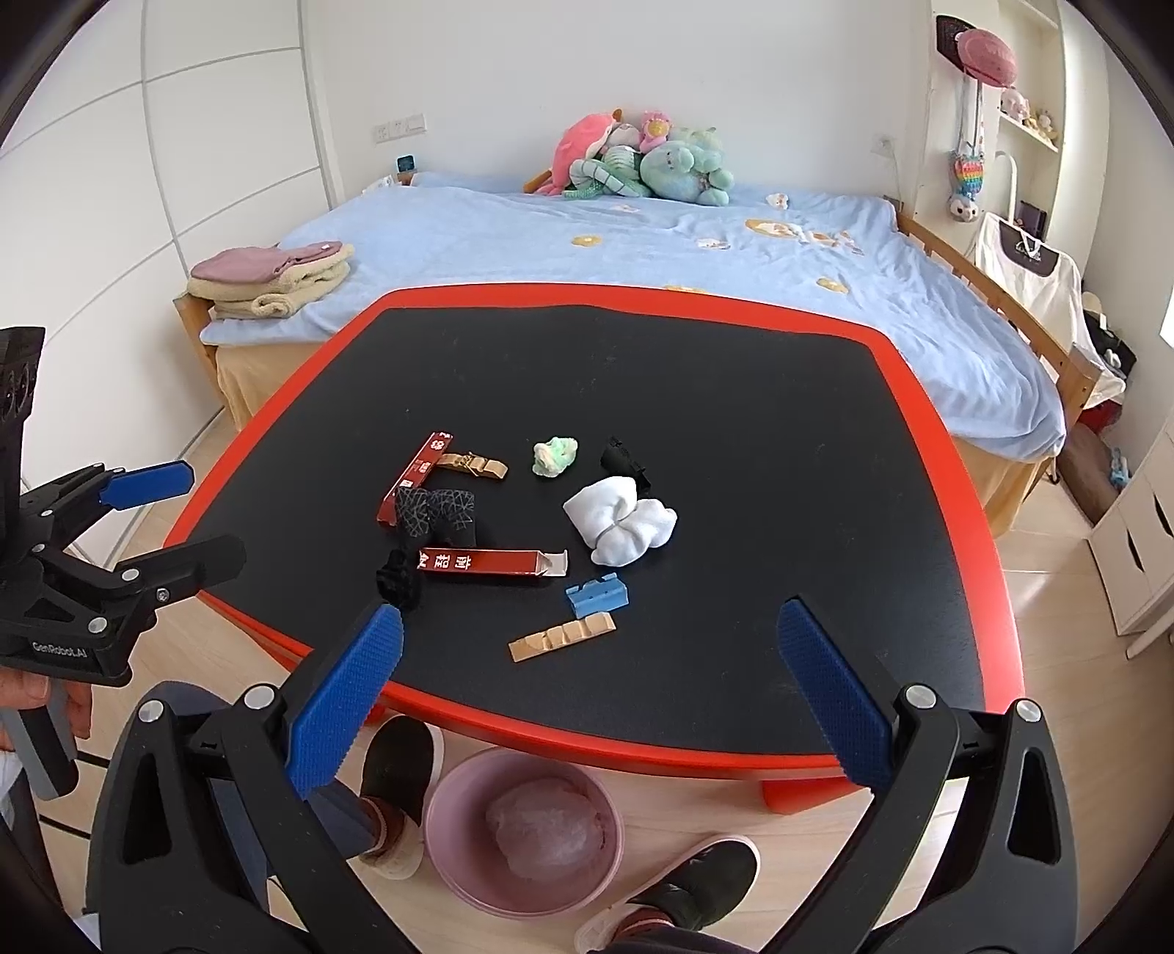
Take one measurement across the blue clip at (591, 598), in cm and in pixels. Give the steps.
Actual size: about 3.3 cm
Edges: (571, 606), (626, 587)
Size in the image = sqrt((626 - 571)^2 + (606 - 587)^2) = 58 px
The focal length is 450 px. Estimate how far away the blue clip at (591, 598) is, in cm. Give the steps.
Distance from the camera = focal length * actual size / size in the image = 450 * 3.3 / 58 = 25.6 cm
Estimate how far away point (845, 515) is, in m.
0.290
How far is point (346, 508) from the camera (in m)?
0.316
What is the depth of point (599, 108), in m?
1.194
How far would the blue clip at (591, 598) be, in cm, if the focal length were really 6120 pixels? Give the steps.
Distance from the camera = focal length * actual size / size in the image = 6120 * 3.3 / 58 = 348.2 cm
